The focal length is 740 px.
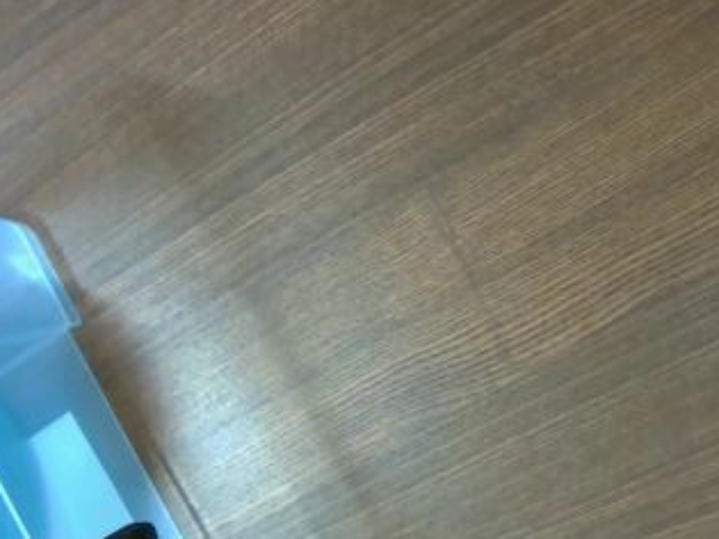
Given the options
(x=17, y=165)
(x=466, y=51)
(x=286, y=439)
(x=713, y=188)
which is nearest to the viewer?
(x=713, y=188)

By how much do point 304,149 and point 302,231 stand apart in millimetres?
41

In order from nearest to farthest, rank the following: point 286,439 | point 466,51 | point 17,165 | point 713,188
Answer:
point 713,188, point 466,51, point 286,439, point 17,165

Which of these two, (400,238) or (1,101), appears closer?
(400,238)

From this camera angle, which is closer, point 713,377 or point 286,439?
point 713,377

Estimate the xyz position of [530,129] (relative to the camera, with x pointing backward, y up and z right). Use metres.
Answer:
(-0.344, 0.067, 0.081)

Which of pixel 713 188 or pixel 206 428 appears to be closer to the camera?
pixel 713 188

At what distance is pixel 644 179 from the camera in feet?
1.069

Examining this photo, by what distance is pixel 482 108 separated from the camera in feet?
1.157

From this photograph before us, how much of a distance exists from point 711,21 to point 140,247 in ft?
1.014

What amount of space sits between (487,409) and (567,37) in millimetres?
181

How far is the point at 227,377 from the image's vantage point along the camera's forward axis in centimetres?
40.6

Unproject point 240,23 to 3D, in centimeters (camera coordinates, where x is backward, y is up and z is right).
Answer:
(-39.7, 12.5, -5.8)

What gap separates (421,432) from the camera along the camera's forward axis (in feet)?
1.208

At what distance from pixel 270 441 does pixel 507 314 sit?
14.3cm

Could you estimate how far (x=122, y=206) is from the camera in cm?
42.5

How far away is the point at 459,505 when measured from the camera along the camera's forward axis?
0.362 m

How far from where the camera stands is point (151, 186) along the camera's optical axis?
419mm

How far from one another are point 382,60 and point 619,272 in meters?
0.155

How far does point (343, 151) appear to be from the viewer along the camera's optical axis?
1.243 feet

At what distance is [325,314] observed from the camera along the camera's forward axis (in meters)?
0.385

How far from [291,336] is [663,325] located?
0.611 ft

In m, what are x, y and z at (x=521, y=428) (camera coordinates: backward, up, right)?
(-0.350, -0.077, 0.079)
